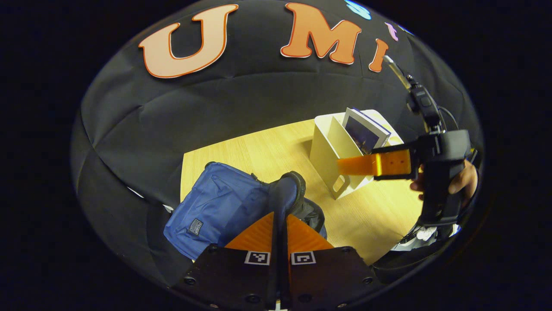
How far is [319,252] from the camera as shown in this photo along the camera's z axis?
0.210ft

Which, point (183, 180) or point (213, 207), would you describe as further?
point (183, 180)

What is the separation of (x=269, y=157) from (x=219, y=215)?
324 mm

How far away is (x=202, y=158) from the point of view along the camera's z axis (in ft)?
1.826

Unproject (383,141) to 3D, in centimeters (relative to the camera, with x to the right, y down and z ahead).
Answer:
(28.7, -5.2, 28.3)

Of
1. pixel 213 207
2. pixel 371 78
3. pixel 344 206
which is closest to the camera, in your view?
pixel 213 207

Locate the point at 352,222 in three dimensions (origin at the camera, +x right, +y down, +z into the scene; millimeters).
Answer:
(252, 234, 352)

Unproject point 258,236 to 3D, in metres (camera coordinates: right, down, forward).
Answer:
(-0.013, 0.070, 0.092)

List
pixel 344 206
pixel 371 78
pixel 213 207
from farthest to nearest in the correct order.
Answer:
pixel 371 78 > pixel 344 206 > pixel 213 207

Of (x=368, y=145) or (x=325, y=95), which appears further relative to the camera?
(x=325, y=95)

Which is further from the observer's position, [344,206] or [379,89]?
[379,89]

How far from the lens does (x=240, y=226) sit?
0.975 ft

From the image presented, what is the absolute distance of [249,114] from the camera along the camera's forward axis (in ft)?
1.782

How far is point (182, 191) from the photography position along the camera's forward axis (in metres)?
0.443

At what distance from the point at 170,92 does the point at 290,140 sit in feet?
1.782

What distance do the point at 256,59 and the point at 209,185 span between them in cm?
46.1

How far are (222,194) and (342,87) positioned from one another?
2.412 ft

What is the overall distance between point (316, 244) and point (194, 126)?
580 mm

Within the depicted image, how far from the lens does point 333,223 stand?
0.356m

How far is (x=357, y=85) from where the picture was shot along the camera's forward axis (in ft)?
1.839

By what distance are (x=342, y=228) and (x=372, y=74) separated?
34.99 inches

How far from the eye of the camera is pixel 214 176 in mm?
366

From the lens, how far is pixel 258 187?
0.378 metres
